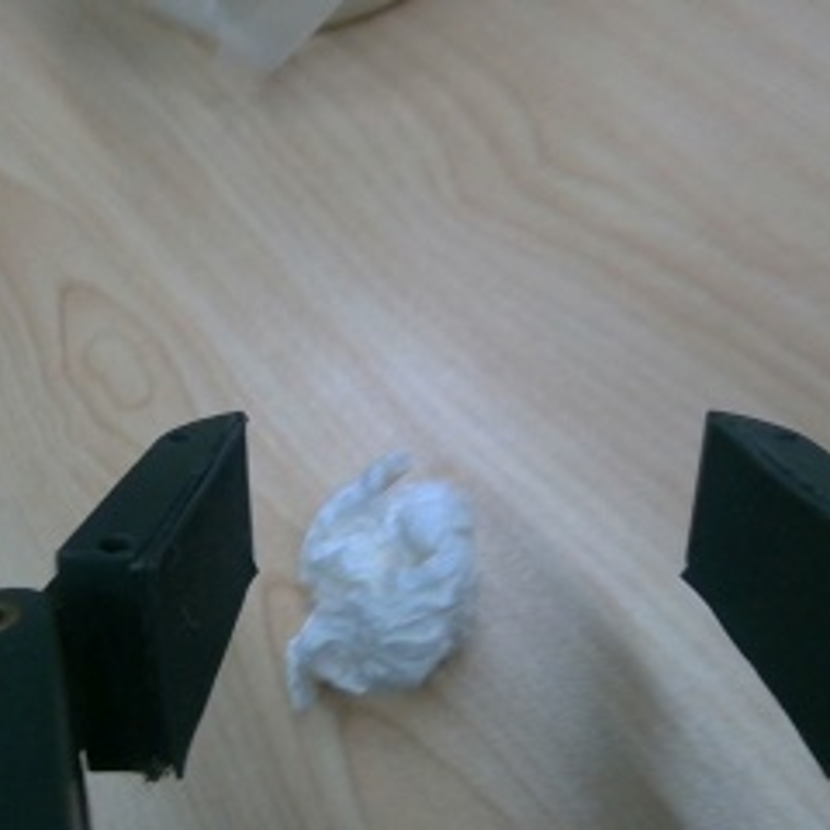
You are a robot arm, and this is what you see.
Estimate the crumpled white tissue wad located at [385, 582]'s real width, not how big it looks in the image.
3.2cm
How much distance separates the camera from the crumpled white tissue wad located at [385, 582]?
13.6cm
